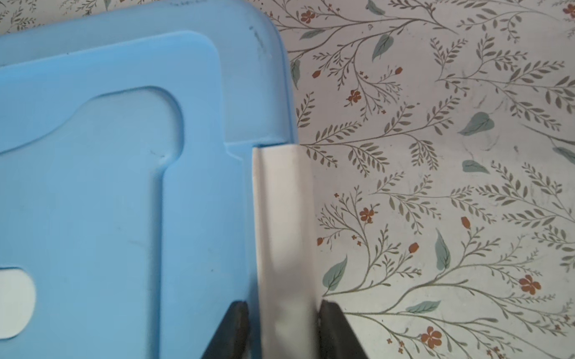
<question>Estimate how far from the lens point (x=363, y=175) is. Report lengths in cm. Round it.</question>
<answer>28 centimeters</answer>
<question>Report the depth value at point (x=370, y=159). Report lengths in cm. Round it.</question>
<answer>28 centimeters</answer>
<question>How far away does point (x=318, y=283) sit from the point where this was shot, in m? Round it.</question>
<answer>0.10 meters</answer>
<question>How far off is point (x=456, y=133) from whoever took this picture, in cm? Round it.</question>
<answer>27 centimeters</answer>
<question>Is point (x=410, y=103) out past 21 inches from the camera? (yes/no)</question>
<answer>No</answer>
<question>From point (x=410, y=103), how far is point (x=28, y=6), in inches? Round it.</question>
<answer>21 inches</answer>
